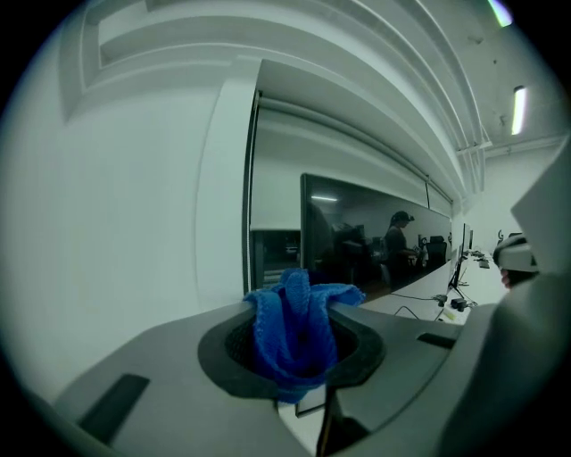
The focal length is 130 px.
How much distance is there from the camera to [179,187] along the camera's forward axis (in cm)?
23.8

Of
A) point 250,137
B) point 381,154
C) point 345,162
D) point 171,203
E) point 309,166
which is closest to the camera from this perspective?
point 171,203

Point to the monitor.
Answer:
[376,237]

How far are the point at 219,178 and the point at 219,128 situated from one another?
127 millimetres

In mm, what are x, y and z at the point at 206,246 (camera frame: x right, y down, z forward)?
(-161, 37, 248)

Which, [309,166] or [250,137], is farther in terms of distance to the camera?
[309,166]

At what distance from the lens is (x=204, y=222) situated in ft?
0.811

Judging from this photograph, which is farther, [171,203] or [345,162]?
[345,162]

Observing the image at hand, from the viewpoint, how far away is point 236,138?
0.266m

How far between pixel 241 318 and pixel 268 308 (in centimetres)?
1.9

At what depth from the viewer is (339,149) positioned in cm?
63.6

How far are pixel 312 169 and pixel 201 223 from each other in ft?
1.675

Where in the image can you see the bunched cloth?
(298,327)

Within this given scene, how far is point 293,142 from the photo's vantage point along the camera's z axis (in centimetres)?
55.1

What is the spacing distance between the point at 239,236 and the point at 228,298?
5.30 inches

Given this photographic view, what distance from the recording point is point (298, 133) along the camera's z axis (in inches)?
22.05

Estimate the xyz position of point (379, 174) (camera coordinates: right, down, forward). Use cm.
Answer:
(60.5, -35.2, 74.0)

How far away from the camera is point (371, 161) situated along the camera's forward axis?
2.366 feet

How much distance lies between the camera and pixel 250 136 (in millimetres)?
477
